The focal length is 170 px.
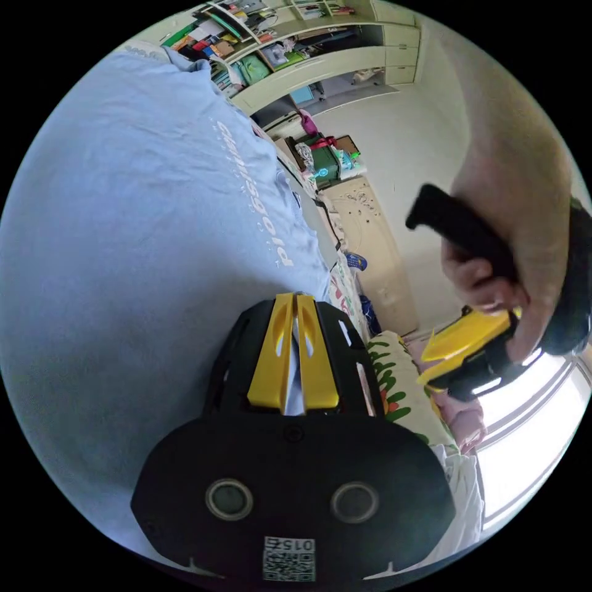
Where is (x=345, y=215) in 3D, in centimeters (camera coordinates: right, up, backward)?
(66.0, 118.7, -220.0)

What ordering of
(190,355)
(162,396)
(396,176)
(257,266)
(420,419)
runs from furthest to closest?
(396,176) > (420,419) > (257,266) > (190,355) > (162,396)

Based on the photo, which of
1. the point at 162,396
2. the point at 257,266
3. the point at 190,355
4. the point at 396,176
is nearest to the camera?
the point at 162,396

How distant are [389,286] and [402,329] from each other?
2.440 ft

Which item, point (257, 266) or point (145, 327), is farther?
point (257, 266)

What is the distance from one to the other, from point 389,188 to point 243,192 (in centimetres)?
269.1

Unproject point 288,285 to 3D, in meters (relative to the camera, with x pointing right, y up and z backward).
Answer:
(-0.014, 0.025, -0.276)

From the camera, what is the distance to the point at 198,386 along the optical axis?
0.341 ft

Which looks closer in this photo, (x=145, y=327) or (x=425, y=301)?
(x=145, y=327)

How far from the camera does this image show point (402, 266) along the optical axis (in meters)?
2.246

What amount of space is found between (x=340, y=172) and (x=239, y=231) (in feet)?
8.149

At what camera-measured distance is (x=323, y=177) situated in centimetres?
197.8

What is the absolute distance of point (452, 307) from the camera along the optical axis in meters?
2.167

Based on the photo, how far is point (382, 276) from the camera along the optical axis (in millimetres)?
2325

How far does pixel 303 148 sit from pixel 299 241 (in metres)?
2.153

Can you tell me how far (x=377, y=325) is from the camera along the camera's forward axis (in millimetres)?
2281

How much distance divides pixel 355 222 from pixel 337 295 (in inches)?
76.93

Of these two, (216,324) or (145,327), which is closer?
(145,327)

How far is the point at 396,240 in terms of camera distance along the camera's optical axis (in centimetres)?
217.8

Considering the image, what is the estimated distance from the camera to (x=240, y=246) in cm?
19.6

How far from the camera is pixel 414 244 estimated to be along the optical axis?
2.129 meters

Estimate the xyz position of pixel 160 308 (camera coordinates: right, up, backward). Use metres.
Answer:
(-0.091, -0.005, -0.096)

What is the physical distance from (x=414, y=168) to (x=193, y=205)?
3133mm
